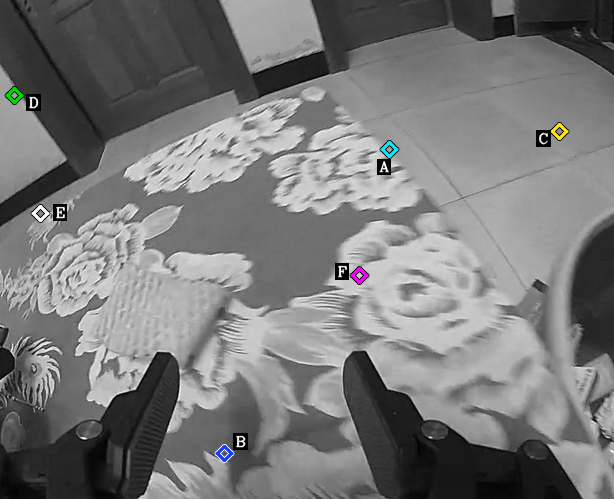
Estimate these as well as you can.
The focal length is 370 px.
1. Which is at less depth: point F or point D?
point F
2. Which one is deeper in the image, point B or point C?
point C
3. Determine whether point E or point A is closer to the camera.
point A
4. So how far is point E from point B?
about 191.1 cm
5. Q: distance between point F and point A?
about 102.9 cm
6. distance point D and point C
about 222.2 cm
